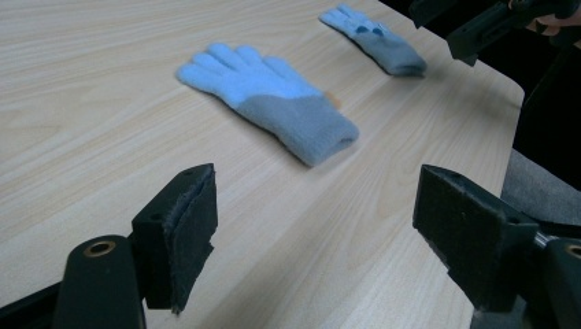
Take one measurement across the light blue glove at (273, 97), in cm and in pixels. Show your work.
Real span: about 13.2 cm
Edges: (204, 52), (346, 145)
Span in pixels = sqrt((346 - 204)^2 + (145 - 52)^2) = 170 px
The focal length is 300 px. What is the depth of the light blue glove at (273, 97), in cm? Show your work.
Depth = focal length * real span / span in pixels = 300 * 13.2 / 170 = 23.3 cm
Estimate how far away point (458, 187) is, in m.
0.080
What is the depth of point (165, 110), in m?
0.192
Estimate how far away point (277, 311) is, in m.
0.136
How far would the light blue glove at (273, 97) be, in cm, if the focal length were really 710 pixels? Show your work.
Depth = focal length * real span / span in pixels = 710 * 13.2 / 170 = 55.1 cm
